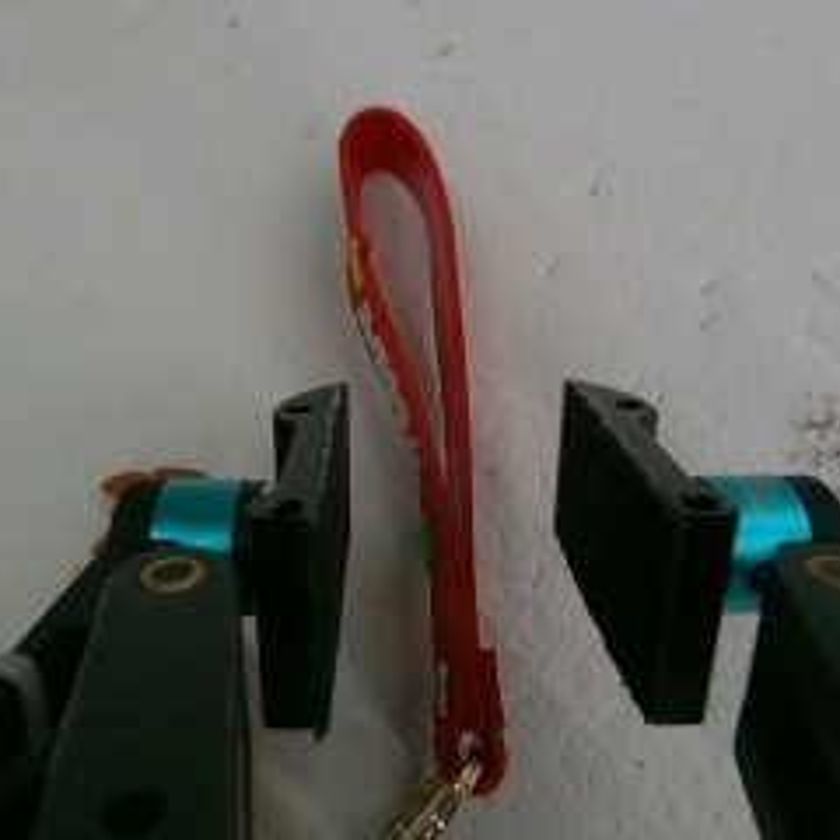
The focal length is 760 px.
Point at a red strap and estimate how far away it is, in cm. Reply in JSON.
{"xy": [379, 148], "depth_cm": 14.1}
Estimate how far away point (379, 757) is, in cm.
11.7
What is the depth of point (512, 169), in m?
0.146
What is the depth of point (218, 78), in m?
0.153
